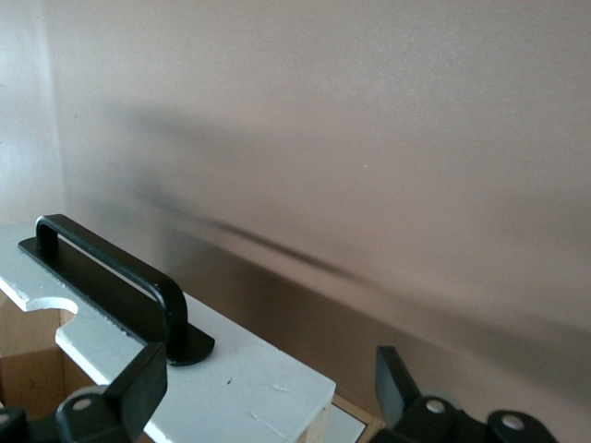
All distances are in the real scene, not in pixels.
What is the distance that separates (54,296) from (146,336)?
79 mm

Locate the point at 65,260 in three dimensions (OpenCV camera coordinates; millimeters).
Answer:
(-167, 27, 255)

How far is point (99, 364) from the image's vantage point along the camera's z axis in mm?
179

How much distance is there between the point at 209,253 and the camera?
395 mm

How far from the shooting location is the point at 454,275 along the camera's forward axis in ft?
0.816

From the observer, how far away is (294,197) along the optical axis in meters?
0.312

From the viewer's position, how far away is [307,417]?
16.7cm

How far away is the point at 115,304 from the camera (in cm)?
21.7

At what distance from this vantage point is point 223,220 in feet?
1.213

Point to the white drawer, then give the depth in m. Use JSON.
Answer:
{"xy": [240, 383], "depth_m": 0.179}

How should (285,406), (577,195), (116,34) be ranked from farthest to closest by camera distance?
(116,34)
(577,195)
(285,406)

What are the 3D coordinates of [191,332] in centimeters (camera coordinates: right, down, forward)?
(-6.0, 6.2, 20.1)

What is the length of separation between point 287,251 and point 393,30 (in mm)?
195

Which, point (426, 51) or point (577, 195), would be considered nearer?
point (577, 195)

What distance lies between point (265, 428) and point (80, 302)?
0.144m

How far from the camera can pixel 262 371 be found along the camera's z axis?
18.7 cm

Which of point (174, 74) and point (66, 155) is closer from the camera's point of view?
point (174, 74)

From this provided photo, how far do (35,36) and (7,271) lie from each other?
44.3 centimetres
